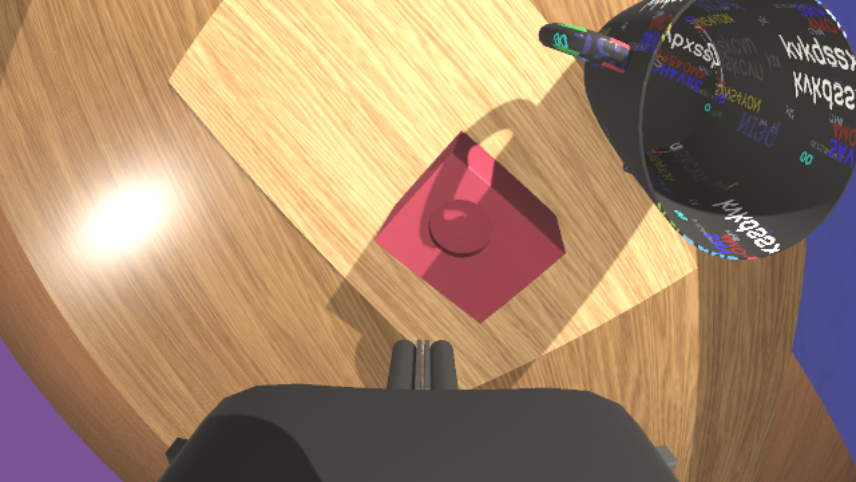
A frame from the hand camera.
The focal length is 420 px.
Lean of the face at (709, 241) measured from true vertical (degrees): 0
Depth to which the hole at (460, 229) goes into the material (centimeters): 0.5
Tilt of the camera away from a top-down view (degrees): 29
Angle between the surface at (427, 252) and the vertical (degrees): 90
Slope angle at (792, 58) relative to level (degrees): 89
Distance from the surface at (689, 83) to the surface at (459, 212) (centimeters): 15.1
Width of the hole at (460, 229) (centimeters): 3.3
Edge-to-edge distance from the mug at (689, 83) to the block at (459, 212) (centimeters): 5.4
